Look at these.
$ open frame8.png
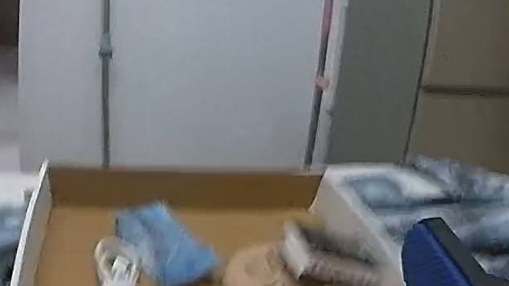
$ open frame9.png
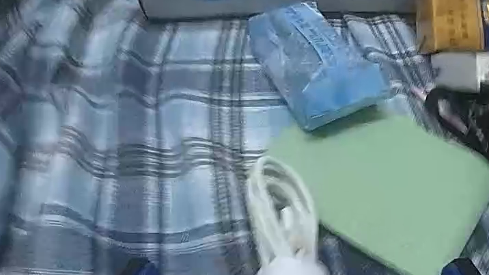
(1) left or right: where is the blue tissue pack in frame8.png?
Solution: left
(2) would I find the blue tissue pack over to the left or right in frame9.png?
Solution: right
